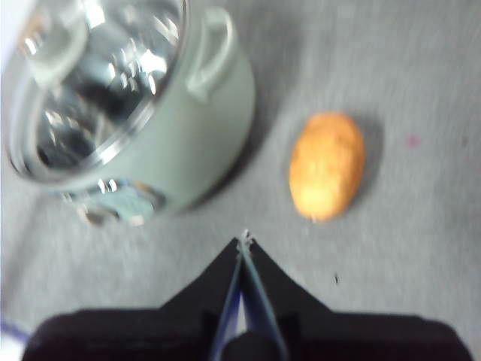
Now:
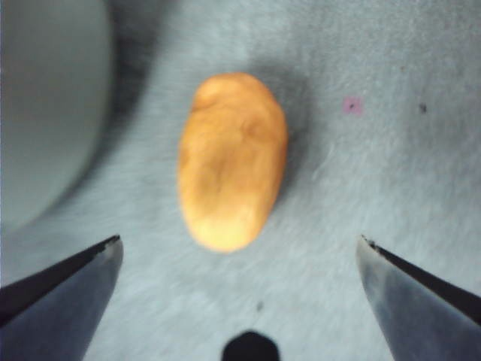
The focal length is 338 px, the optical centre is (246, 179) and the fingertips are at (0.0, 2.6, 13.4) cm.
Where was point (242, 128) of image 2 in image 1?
[334, 138]
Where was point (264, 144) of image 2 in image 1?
[347, 150]
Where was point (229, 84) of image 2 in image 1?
[327, 119]
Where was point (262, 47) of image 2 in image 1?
[351, 107]
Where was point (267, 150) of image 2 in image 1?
[349, 154]
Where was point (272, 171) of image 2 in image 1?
[352, 168]
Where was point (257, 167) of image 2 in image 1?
[342, 161]
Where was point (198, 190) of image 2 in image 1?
[303, 172]
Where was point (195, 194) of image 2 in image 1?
[300, 175]
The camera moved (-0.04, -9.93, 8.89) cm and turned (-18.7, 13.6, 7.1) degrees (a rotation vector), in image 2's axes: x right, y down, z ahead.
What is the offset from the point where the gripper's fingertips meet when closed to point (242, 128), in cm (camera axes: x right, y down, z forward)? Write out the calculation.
In image 1: (334, 138)
Lens distortion: small
Without the rotation = (334, 138) rotated by (18.7, -13.6, -7.1) degrees = (243, 13)
Shift in y = 13 − 128 = -115 px
Pixels from centre = 13 − 179 = -166 px
Depth = (focal length × move down − pixels from centre × move ahead) / shift = (338 × (-9.93) − (-166) × 8.89) / (-115) = (-3356.34 − (-1475.74)) / (-115) = -1880.6 / (-115) = 16.4 cm
Right of the camera = (x − centre x) × depth / focal length = (242 − 246) × 16.4 / 338 = -0.2 cm
Down from the camera = (y − centre y) × depth / focal length = (128 − 179) × 16.4 / 338 = -2.5 cm
Offset = (right, down, depth) − fingertips = (-0.2, -2.5, 16.4) − (0.0, 2.6, 13.4) = (-0.2, -5.1, 3.0) cm
Is that point where the fingertips would close? no
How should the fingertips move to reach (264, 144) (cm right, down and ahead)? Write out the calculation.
In image 1: (347, 150)
Lens distortion: small
Without the rotation = (347, 150) rotated by (18.7, -13.6, -7.1) degrees = (257, 27)
Shift in y = 27 − 144 = -117 px
Pixels from centre = 27 − 179 = -152 px
Depth = (focal length × move down − pixels from centre × move ahead) / shift = (338 × (-9.93) − (-152) × 8.89) / (-117) = (-3356.34 − (-1351.28)) / (-117) = -2005.06 / (-117) = 17.1 cm
Right of the camera = (x − centre x) × depth / focal length = (264 − 246) × 17.1 / 338 = 0.9 cm
Down from the camera = (y − centre y) × depth / focal length = (144 − 179) × 17.1 / 338 = -1.8 cm
Offset = (right, down, depth) − fingertips = (0.9, -1.8, 17.1) − (0.0, 2.6, 13.4) = (0.9, -4.4, 3.7) cm
Is that point where the fingertips would close? no
